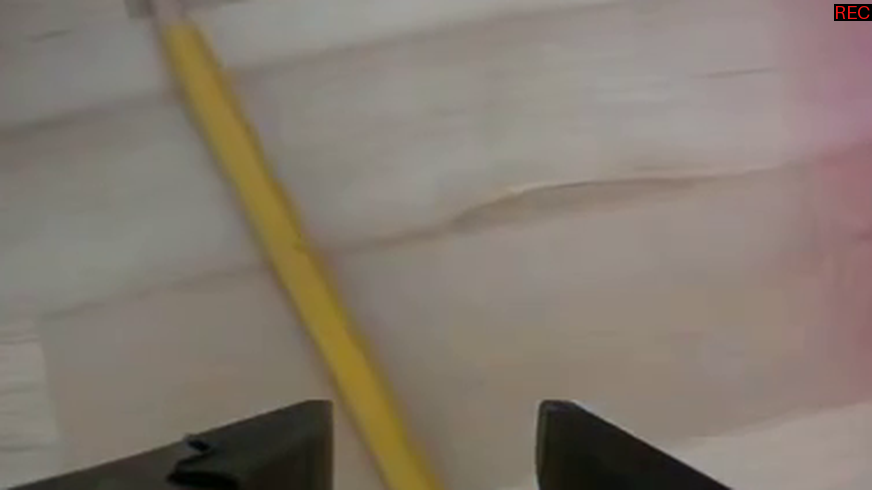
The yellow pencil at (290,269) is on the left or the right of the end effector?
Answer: Left.
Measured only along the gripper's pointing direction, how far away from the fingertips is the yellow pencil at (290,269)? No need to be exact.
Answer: 27 mm.
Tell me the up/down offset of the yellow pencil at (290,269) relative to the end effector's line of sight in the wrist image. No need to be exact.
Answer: 17 mm up.
